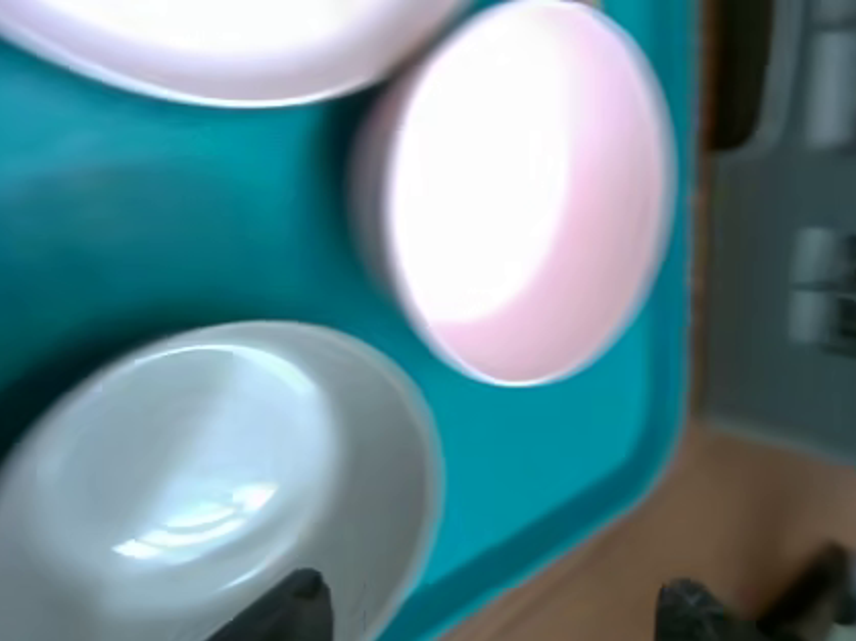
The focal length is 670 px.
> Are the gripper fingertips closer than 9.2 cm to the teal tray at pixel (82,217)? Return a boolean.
False
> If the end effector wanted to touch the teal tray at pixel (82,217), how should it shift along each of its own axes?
Left: 10.8 cm, then up: 3.2 cm, then forward: 10.2 cm
